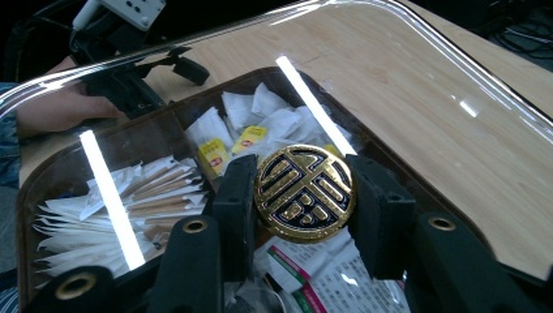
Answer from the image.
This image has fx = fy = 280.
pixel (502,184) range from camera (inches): 10.3
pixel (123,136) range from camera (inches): 10.0
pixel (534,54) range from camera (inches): 57.3
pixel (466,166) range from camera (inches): 10.9
